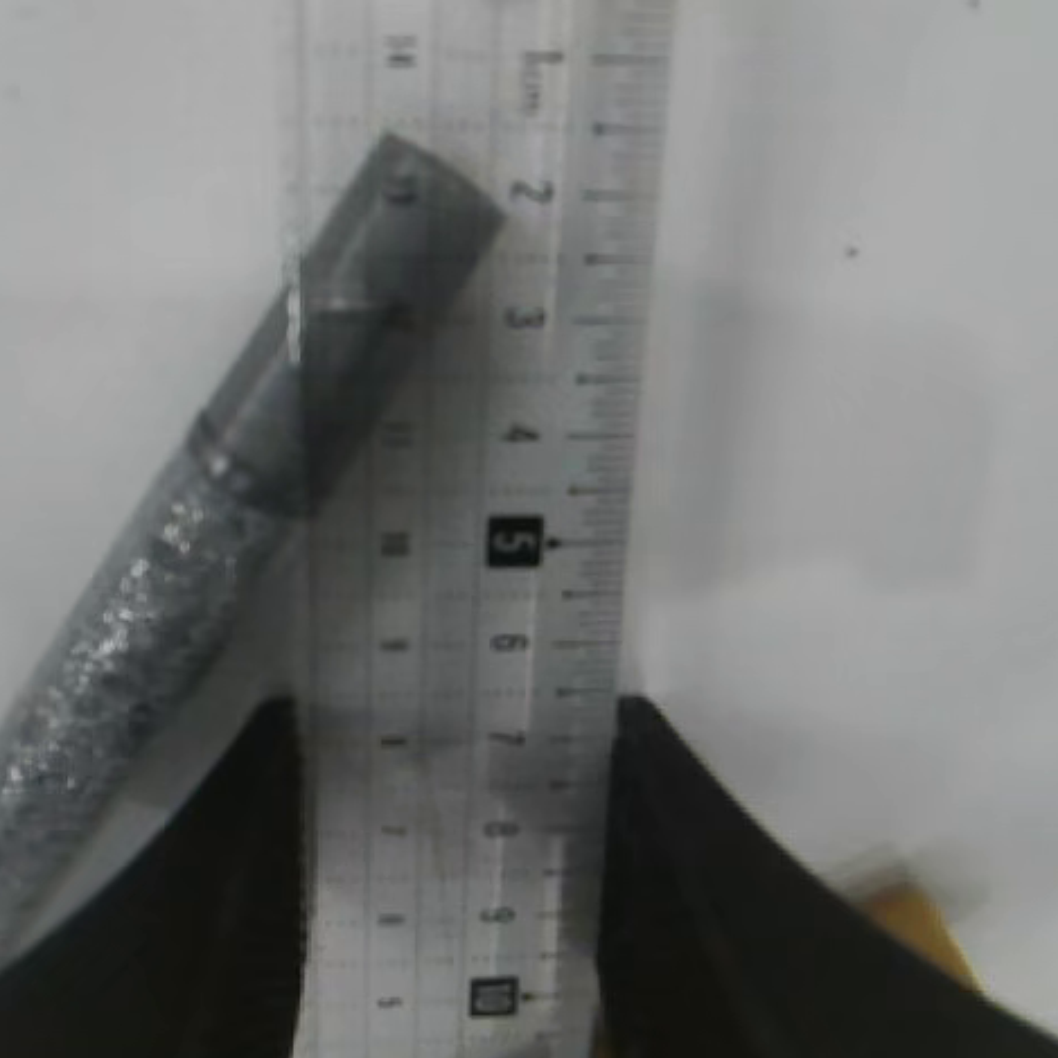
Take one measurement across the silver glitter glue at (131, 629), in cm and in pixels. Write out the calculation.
Physical span ≈ 1.3 cm
Opposite edges: (81, 596), (202, 675)
Span in the image = sqrt((202 - 81)^2 + (675 - 596)^2) = 145 px
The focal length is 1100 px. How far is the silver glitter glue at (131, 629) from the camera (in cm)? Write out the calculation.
Distance from the camera = focal length * physical span / span in the image = 1100 * 1.3 / 145 = 9.9 cm
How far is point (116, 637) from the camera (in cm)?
10.3
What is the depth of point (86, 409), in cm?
10.5
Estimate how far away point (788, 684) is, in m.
0.117
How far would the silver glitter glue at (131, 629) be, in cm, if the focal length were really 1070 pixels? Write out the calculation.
Distance from the camera = focal length * physical span / span in the image = 1070 * 1.3 / 145 = 9.6 cm
